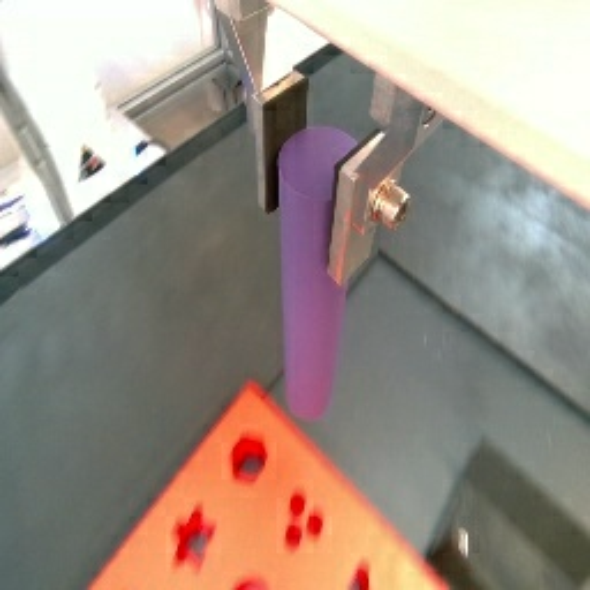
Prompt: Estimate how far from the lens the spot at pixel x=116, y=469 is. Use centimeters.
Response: It's roughly 33.7 cm from the lens.

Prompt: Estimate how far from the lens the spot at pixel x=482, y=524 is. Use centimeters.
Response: It's roughly 35.8 cm from the lens.

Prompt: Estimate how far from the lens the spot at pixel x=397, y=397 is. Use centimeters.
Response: It's roughly 43.0 cm from the lens.

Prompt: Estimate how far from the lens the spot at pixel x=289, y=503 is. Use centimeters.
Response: It's roughly 32.8 cm from the lens.

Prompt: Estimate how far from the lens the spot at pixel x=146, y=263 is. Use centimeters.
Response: It's roughly 35.2 cm from the lens.

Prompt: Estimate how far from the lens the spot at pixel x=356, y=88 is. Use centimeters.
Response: It's roughly 50.8 cm from the lens.

